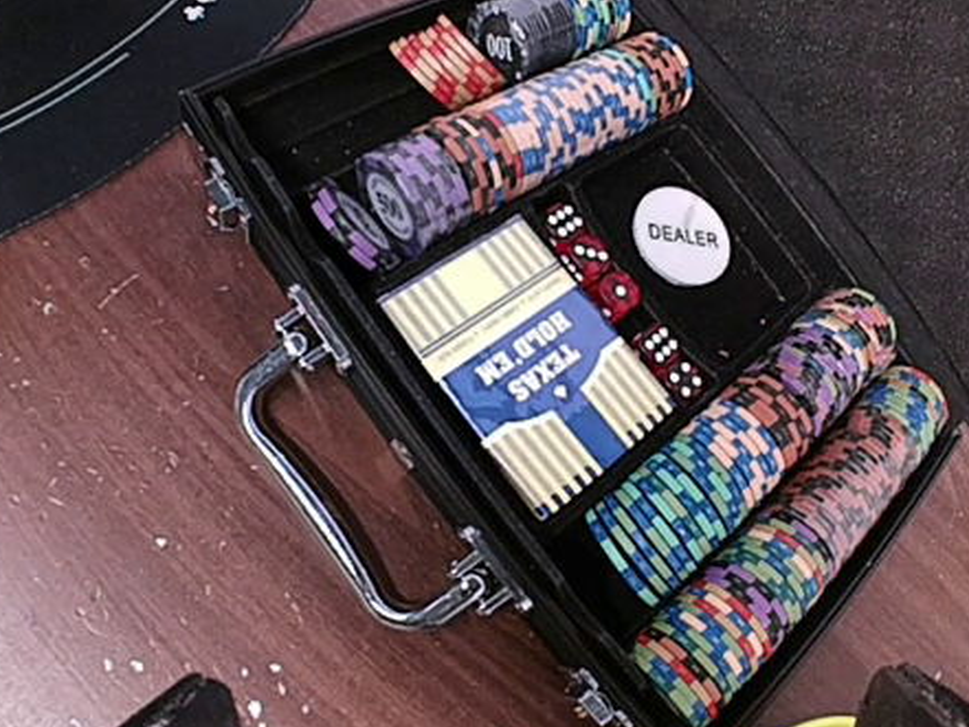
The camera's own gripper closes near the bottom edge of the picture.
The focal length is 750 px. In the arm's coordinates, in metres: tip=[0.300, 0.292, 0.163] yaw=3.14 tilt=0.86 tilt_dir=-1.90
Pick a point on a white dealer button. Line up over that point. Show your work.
White dealer button: pixel (677, 231)
Going straight down, the gripper lands at: (391, 664)
Error right in the image ≈ 0.114 m
Error up in the image ≈ 0.174 m
Image right, in the arm's axes = (cos(yaw), sin(yaw)) = (cos(3.14), sin(3.14)) = (-1.000, 0.002)
Image up, in the arm's axes = (-sin(yaw), cos(yaw)) = (-0.002, -1.000)
Move = error right * image right + error up * image up = 0.114 * (-1.000, 0.002) + 0.174 * (-0.002, -1.000) = (-0.114, -0.174) m
Target = tip + move = (0.300, 0.292) + (-0.114, -0.174) = (0.186, 0.118) m
Length of the move = sqrt((-0.114)^2 + (-0.174)^2) = 0.208 m
Lined up to begin with (within 0.02 m)? 0.208 >= 0.02, so no
